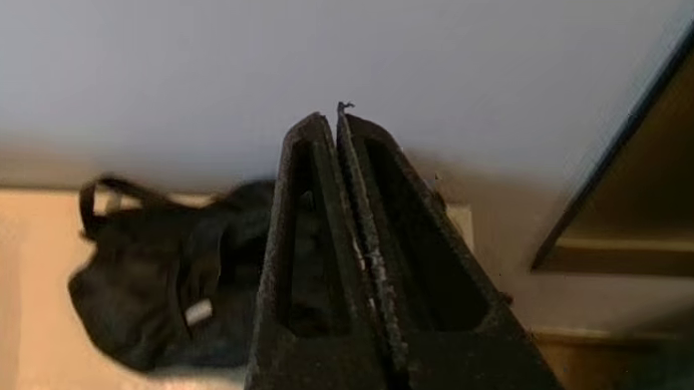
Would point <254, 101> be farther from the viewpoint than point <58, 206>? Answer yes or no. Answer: No
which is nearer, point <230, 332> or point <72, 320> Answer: Point <230, 332> is the nearer one.
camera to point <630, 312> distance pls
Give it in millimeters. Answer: 1282 millimetres from the camera.
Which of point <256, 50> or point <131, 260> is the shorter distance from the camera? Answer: Point <256, 50> is in front.
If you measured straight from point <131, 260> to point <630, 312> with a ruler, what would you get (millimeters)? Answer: 942 millimetres
